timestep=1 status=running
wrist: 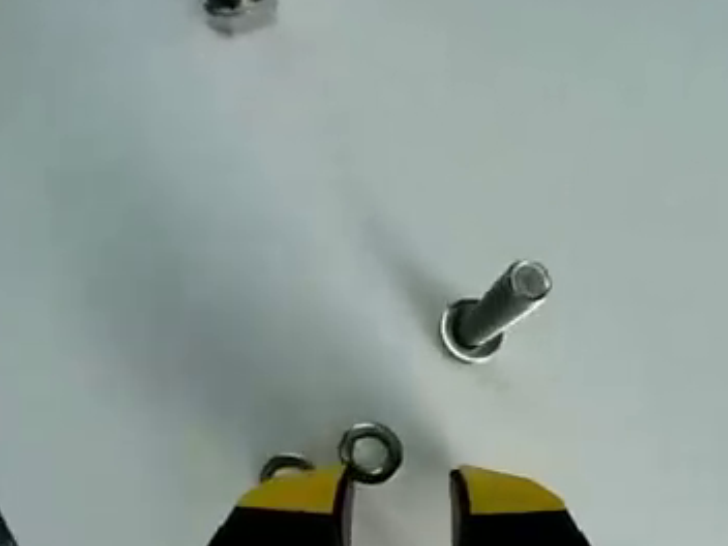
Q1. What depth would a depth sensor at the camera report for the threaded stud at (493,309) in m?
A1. 0.096 m

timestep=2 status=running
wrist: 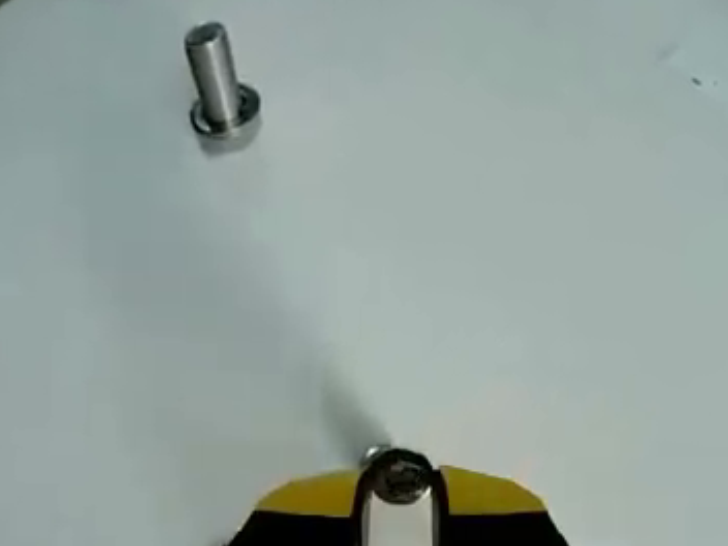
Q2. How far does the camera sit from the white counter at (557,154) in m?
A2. 0.225 m

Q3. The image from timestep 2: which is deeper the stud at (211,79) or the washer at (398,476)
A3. The stud

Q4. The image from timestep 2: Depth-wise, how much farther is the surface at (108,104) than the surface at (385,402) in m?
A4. 0.052 m

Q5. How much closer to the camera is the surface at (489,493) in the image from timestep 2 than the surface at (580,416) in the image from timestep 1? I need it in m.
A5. 0.038 m

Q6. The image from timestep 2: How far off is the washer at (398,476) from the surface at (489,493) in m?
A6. 0.032 m

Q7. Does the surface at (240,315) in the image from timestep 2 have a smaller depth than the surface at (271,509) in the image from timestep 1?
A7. No

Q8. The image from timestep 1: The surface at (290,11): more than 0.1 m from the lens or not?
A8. Yes

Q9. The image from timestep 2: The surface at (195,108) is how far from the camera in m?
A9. 0.200 m

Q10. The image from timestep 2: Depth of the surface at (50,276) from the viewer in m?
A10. 0.180 m

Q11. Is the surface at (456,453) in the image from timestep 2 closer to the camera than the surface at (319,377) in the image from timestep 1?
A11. No

